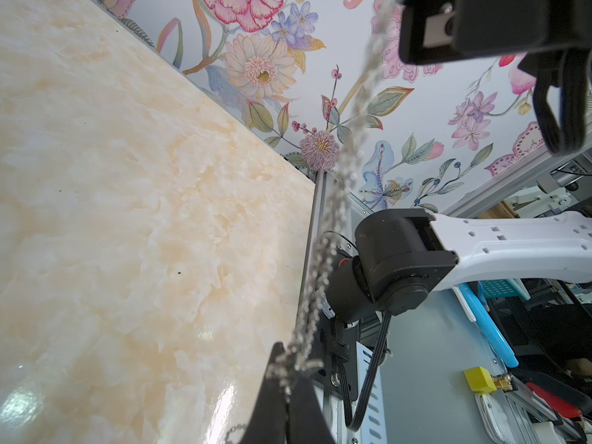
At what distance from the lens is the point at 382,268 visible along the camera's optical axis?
0.779 ft

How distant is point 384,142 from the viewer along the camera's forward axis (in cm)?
52.5

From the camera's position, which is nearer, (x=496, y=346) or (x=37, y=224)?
(x=37, y=224)

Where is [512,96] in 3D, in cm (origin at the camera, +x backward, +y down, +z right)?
(-44.9, -20.9, 38.2)

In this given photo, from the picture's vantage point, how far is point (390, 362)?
35.0cm

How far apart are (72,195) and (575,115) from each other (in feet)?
1.038

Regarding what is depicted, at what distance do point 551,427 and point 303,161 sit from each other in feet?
2.328

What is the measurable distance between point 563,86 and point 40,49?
0.439m

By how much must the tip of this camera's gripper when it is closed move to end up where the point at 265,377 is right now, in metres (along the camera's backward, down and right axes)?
(0.018, -0.003, -0.006)

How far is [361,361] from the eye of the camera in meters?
0.312

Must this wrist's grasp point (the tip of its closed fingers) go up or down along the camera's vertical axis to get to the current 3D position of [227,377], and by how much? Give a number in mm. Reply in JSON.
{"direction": "down", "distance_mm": 73}

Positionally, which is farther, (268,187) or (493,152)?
(493,152)

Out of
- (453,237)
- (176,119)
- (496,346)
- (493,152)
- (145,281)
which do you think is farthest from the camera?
(496,346)

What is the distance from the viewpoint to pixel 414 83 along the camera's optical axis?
456mm

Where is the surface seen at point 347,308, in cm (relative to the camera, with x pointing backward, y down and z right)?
(-29.2, 9.3, 5.9)

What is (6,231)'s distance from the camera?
0.543ft

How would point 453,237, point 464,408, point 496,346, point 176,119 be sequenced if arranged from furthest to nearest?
point 496,346 > point 464,408 > point 176,119 > point 453,237

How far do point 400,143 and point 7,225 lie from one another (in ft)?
1.871

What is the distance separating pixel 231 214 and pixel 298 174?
7.98 inches

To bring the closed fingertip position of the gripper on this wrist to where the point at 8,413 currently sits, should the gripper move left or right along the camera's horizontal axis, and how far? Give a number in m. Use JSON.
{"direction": "left", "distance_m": 0.150}

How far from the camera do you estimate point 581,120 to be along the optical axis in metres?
0.098

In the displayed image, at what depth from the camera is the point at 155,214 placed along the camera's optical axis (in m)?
0.246

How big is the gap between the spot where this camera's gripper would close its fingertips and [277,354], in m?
0.005

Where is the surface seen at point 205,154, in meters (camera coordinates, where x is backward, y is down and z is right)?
(-0.345, -0.089, -0.127)

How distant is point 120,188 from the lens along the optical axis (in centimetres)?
23.6

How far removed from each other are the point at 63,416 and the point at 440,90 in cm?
60.6

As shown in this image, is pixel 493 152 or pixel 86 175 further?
pixel 493 152
